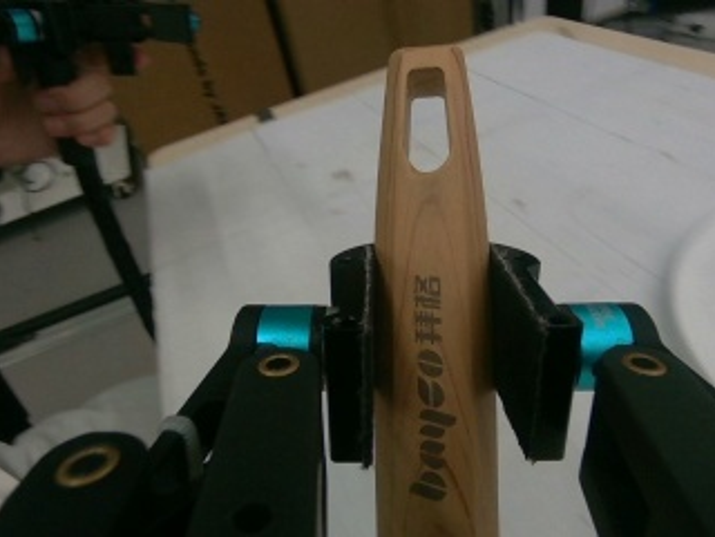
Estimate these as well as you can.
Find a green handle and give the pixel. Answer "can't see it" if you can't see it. can't see it
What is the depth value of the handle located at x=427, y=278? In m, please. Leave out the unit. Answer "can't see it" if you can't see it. 0.085
